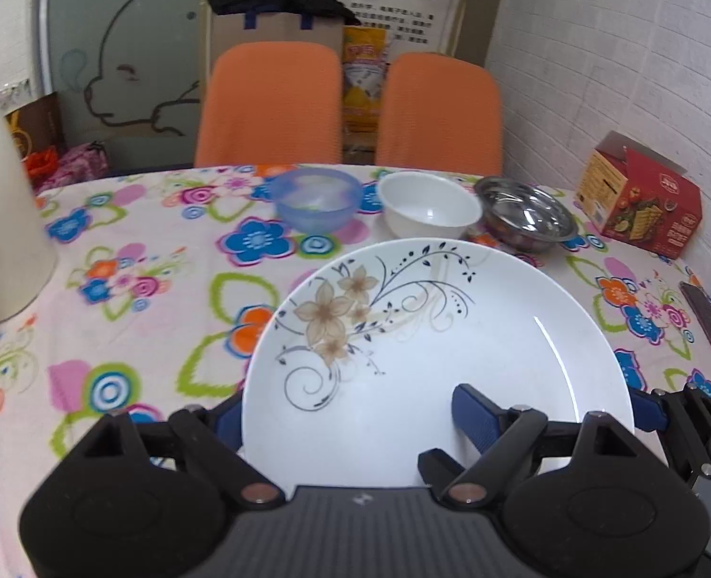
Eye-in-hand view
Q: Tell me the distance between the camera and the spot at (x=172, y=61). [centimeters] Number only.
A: 103.4
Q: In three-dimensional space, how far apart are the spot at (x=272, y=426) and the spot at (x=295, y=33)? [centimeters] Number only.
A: 115.7
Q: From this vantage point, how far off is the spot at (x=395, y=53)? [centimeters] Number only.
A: 112.3
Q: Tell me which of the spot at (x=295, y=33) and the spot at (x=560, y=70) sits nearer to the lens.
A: spot at (x=560, y=70)
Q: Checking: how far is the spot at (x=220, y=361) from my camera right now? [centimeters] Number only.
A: 24.9
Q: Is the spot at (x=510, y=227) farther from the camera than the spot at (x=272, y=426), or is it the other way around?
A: spot at (x=510, y=227)
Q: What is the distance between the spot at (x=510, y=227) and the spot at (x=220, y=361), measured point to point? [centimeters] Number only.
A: 32.2
